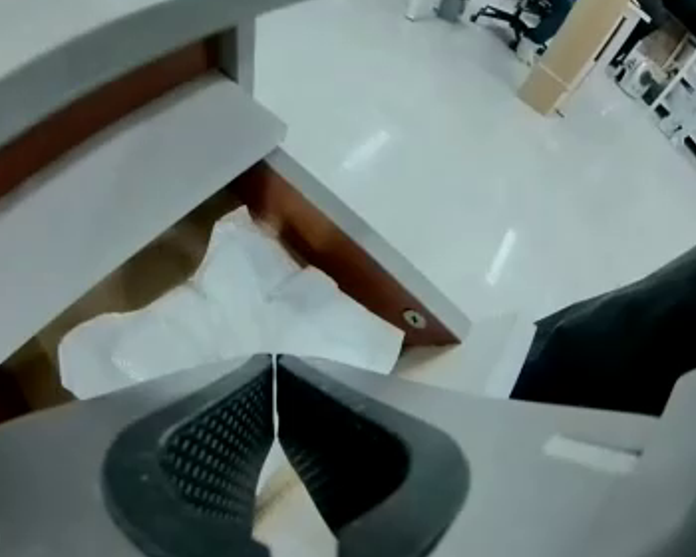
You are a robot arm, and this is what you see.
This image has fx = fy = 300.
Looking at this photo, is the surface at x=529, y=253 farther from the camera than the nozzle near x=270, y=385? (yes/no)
I don't see any nozzle in this image.

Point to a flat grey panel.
x=62, y=247

